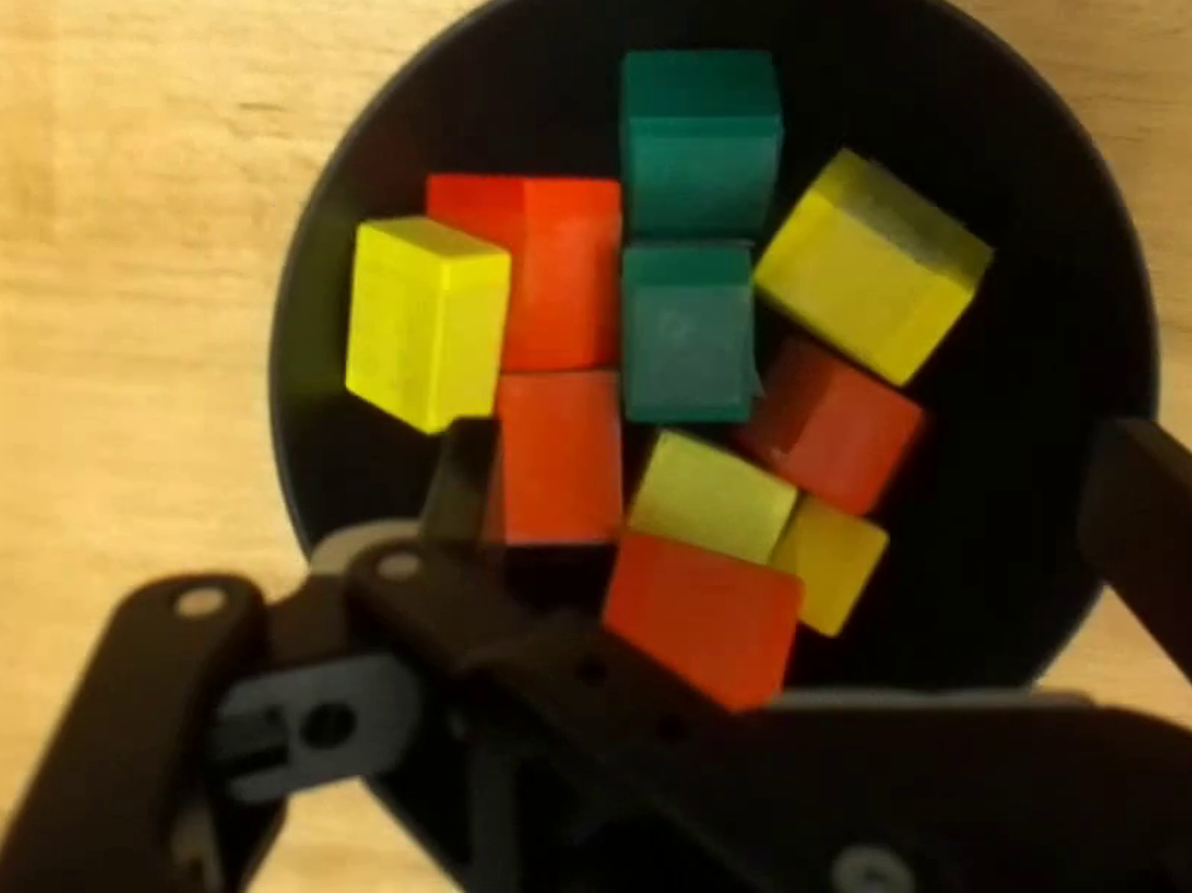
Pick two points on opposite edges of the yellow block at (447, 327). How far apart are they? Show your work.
Real size ≈ 3.2 cm
Opposite edges: (349, 317), (504, 334)
Size in pixels = √((504 - 349)² + (334 - 317)²) = 156 px
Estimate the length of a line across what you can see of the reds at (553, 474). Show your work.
Real size ≈ 3.8 cm
Opposite edges: (553, 373), (553, 544)
Size in pixels = 544 - 373 = 171 px
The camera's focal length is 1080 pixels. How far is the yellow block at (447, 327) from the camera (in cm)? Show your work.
Depth = focal length · real size / size in pixels = 1080 · 3.2 / 156 = 22.2 cm
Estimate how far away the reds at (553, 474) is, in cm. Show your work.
Depth = focal length · real size / size in pixels = 1080 · 3.8 / 171 = 24.0 cm
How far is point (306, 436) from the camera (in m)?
0.21
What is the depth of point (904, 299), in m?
0.23
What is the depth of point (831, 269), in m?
0.23
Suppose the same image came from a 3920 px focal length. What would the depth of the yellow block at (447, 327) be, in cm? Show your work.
Depth = focal length · real size / size in pixels = 3920 · 3.2 / 156 = 80.4 cm
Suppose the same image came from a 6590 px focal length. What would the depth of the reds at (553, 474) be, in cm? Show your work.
Depth = focal length · real size / size in pixels = 6590 · 3.8 / 171 = 146.4 cm
